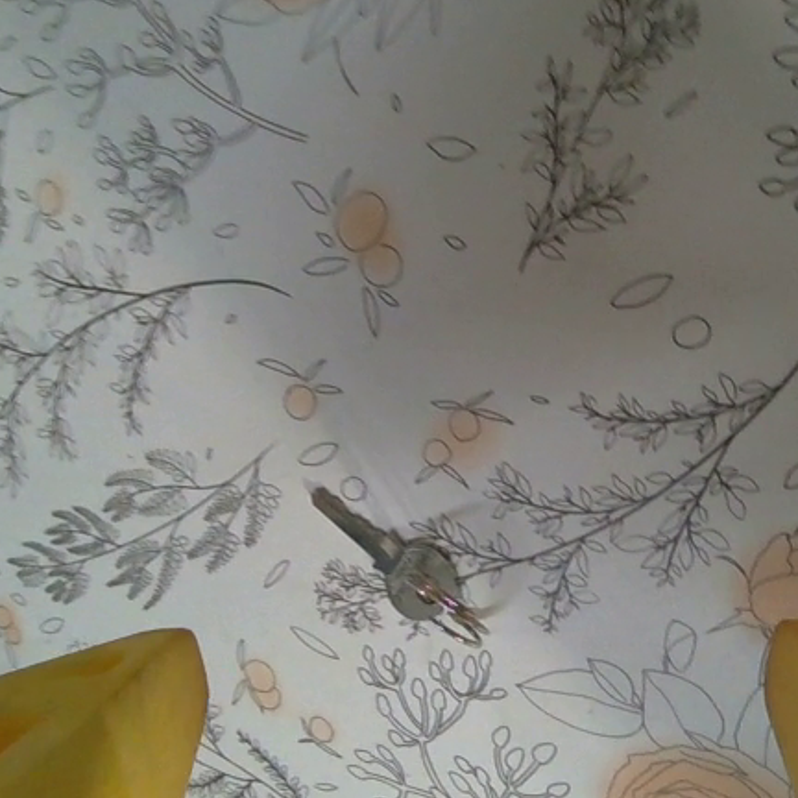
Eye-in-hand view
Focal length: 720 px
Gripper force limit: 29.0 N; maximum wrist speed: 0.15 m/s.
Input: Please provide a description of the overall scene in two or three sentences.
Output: A metal key with a small ring attached lies on a pale surface decorated with line drawings of leafy branches, berries and flowers, some tinted peach. Yellow gripper fingers are partly visible at the lower left and right edges of the view.
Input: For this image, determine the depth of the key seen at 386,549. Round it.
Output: 0.16 m
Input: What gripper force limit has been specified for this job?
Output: 29.0 N
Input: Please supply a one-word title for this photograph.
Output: Key
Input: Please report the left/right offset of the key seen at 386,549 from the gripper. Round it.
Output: left by 0.02 m
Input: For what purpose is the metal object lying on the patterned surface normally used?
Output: Opening and closing locks
